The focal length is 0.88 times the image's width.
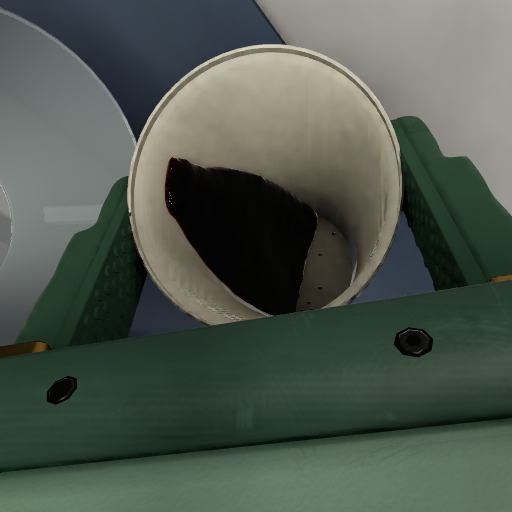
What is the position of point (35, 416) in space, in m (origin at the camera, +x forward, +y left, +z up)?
(0.064, 0.031, -0.023)

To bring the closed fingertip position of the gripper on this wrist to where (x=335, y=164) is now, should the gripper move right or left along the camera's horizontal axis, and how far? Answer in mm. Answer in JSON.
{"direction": "right", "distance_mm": 28}

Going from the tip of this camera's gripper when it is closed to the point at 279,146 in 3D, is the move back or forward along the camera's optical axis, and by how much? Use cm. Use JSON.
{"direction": "forward", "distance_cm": 3.4}

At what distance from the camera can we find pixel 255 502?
0.156 ft

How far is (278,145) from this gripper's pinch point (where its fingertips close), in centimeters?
3.9

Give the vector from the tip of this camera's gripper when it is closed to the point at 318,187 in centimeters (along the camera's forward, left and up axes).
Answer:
(5.7, -2.5, 0.4)

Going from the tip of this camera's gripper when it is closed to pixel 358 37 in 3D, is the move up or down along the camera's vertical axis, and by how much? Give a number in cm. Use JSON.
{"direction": "up", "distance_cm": 6.9}

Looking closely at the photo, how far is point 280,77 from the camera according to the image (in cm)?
14.8

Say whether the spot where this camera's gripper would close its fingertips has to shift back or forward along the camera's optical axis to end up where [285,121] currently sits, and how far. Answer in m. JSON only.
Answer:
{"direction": "forward", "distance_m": 0.019}

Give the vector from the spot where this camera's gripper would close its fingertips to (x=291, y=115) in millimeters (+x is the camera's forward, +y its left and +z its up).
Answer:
(15, -10, 24)

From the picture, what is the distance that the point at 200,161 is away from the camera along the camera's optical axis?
0.552ft

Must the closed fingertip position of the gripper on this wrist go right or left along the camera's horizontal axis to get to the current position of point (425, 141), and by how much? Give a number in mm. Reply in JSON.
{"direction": "right", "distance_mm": 42}

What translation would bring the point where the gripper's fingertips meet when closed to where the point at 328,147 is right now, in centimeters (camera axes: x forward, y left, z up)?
(2.2, -2.4, 1.4)

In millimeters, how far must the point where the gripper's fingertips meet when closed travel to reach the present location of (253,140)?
34

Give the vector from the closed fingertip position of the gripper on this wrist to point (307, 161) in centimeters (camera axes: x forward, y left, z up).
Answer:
(4.0, -1.8, 1.3)

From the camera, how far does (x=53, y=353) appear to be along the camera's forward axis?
7.4 centimetres

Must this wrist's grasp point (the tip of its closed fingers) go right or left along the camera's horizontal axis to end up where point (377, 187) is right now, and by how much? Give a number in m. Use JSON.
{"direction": "right", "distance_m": 0.035}

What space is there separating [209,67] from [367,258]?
8.1 centimetres

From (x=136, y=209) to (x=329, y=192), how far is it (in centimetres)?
9.7

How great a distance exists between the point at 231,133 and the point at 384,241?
0.258 ft
